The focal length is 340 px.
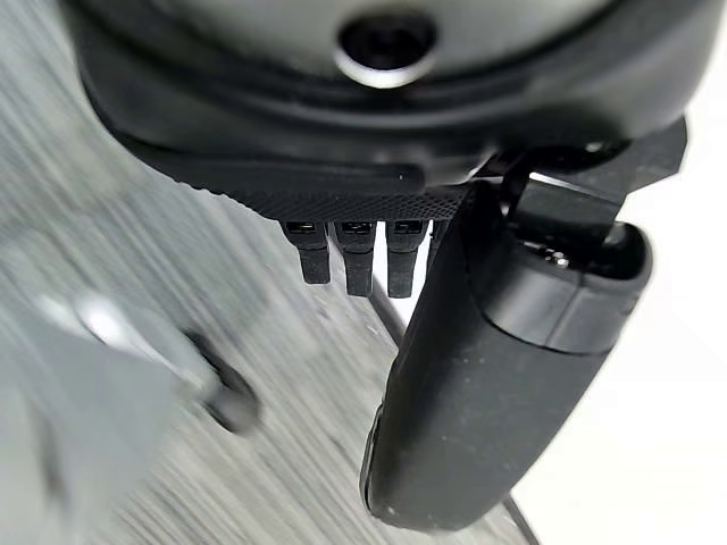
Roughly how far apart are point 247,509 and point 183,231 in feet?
1.50

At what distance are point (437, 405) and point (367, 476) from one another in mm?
37

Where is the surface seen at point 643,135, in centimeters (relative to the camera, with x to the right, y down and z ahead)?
(3.9, -2.2, 5.1)

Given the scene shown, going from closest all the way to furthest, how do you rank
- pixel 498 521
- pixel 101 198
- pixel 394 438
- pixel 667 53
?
pixel 667 53
pixel 394 438
pixel 101 198
pixel 498 521

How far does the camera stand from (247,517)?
0.57 metres

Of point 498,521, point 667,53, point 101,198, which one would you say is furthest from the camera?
point 498,521

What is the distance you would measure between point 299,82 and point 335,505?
0.71 metres

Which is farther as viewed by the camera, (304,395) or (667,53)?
(304,395)

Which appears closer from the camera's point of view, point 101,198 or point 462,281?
point 462,281

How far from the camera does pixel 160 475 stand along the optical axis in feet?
1.69

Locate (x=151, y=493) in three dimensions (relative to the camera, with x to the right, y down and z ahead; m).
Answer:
(-0.342, 0.312, 0.513)

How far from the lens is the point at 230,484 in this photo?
55.2cm

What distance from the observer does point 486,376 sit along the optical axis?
0.06 m

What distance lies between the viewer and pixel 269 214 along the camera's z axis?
0.09 metres

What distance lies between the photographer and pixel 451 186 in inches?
2.80

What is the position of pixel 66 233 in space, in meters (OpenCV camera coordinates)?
(-0.430, -0.072, 0.468)

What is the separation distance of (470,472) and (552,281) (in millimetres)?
41

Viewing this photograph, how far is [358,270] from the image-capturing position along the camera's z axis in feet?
0.61

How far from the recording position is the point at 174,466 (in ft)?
1.71

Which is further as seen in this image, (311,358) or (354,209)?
(311,358)

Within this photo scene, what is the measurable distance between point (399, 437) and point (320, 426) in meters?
0.57

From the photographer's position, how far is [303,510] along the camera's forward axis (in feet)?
1.95

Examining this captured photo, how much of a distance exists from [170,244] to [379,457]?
1.741ft
